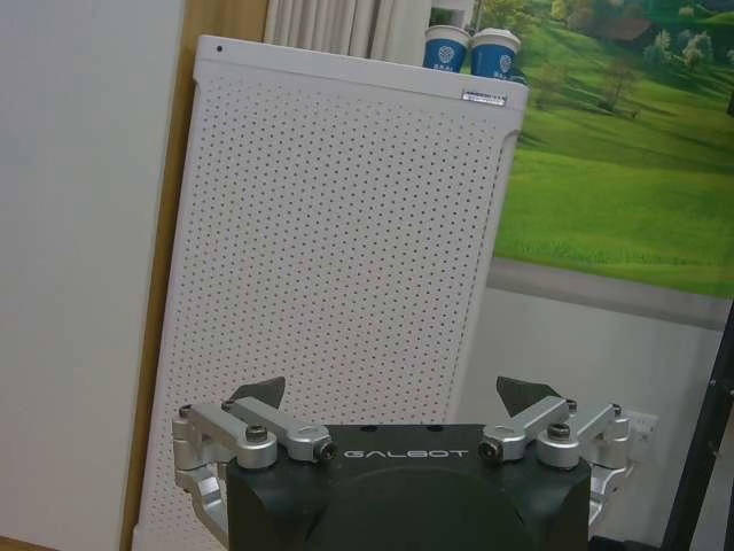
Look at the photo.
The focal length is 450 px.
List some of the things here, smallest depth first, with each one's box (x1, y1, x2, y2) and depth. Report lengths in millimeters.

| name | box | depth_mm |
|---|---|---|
| white perforated panel | [136, 39, 522, 550] | 762 |
| blue paper cup | [471, 29, 521, 79] | 807 |
| blue paper cup | [423, 25, 470, 72] | 823 |
| white curtain | [265, 0, 431, 65] | 1048 |
| black metal pole | [661, 306, 734, 551] | 1072 |
| green landscape picture | [475, 0, 734, 297] | 1149 |
| white wall socket | [625, 410, 658, 463] | 1196 |

